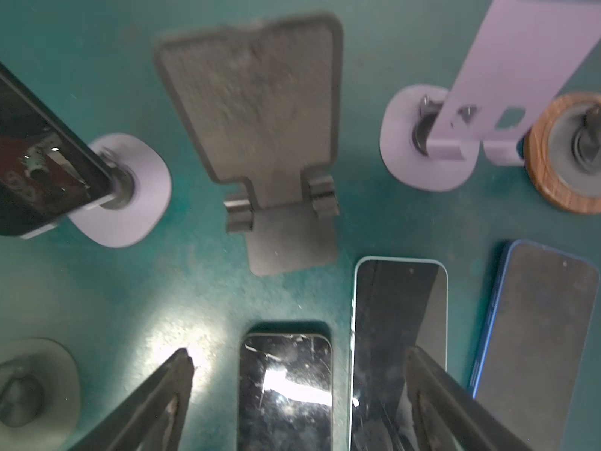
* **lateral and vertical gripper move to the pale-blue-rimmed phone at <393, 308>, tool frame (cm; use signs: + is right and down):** (7.9, 6.1)
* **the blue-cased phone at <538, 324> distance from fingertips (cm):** 21.7
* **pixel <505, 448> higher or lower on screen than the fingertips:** lower
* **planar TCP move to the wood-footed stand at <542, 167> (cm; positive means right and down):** (20.3, -2.9)
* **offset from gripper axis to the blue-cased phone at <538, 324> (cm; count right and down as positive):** (19.0, 7.0)
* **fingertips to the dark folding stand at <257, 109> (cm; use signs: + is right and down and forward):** (-1.4, -7.8, 5.3)
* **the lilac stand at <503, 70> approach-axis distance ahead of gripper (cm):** 8.4
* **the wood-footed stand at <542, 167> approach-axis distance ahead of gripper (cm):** 13.8
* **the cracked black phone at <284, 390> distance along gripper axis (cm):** 5.7
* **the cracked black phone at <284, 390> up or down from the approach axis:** down
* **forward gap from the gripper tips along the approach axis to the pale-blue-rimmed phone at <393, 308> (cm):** 8.6
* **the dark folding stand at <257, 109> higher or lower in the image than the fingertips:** higher
